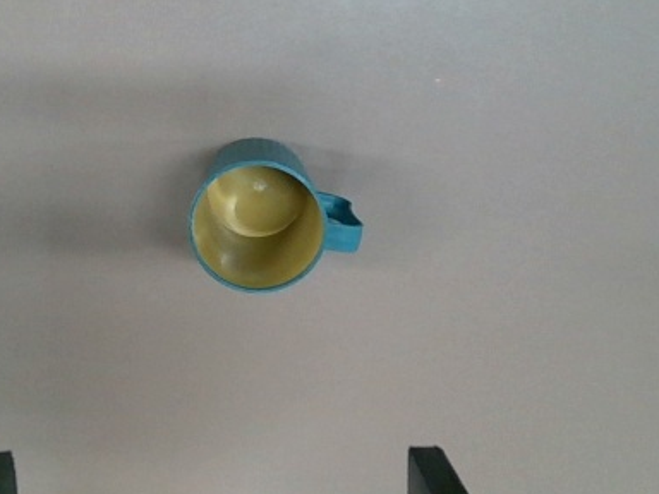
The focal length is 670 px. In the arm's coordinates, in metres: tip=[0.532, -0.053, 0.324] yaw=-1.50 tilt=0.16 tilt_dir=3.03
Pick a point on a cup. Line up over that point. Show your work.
Cup: pixel (261, 225)
Going straight down, the gripper lands at: (249, 181)
Error right in the picture: about 0.009 m
Error up in the picture: about -0.033 m
Picture right, in the arm's axes = (cos(yaw), sin(yaw)) = (cos(-1.50), sin(-1.50)) = (0.071, -0.997)
Picture up, in the arm's axes = (-sin(yaw), cos(yaw)) = (0.997, 0.071)
Move = error right * picture right + error up * picture up = 0.009 * (0.071, -0.997) + (-0.033) * (0.997, 0.071) = (-0.032, -0.011) m
New position = tip + move = (0.532, -0.053) + (-0.032, -0.011) = (0.500, -0.064) m
Length of the move = sqrt((-0.032)^2 + (-0.011)^2) = 0.034 m
Lined up already (within 0.02 m)? 0.034 >= 0.02, so no
